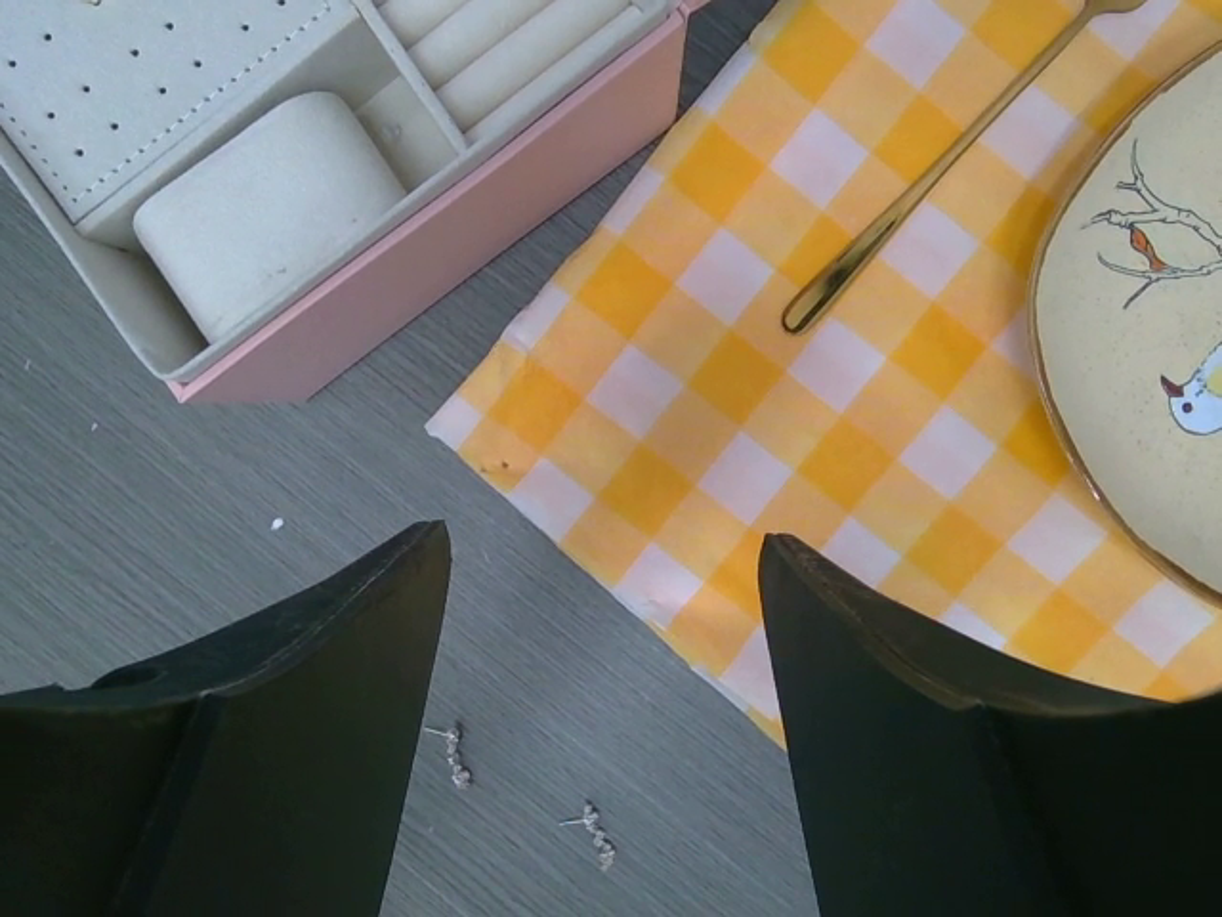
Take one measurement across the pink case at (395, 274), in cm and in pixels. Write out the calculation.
Physical size ≈ 17.0 cm
Edge pixels: (223, 402), (681, 64)
Apparent size = √((681 − 223)² + (402 − 64)²) = 569 px
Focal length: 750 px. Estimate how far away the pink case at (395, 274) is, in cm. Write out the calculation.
Depth = focal length × physical size / apparent size = 750 × 17.0 / 569 = 22.4 cm
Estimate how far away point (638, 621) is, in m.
0.28
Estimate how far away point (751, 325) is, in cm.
26.9
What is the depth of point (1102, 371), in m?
0.26
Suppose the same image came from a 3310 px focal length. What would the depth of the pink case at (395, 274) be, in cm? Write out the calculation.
Depth = focal length × physical size / apparent size = 3310 × 17.0 / 569 = 98.9 cm
